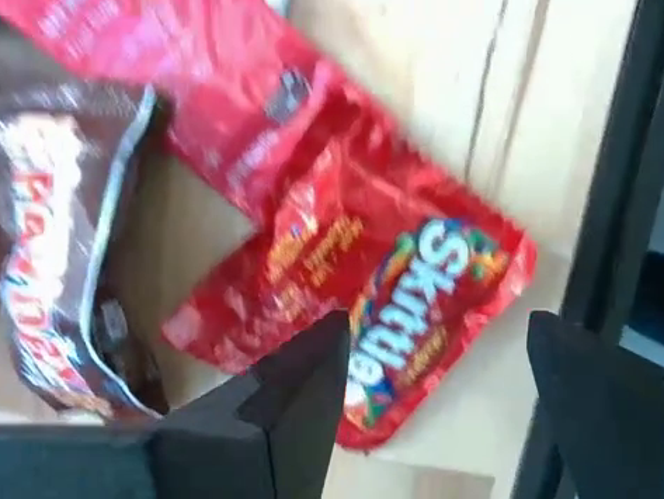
distance left right from fingers to the brown bar located at (56, 246)? left 4 inches
In its own camera frame, must the tool tip rise or drop to point straight at the brown bar located at (56, 246)? up
What's the depth of the brown bar located at (56, 246) in this frame? about 4 inches
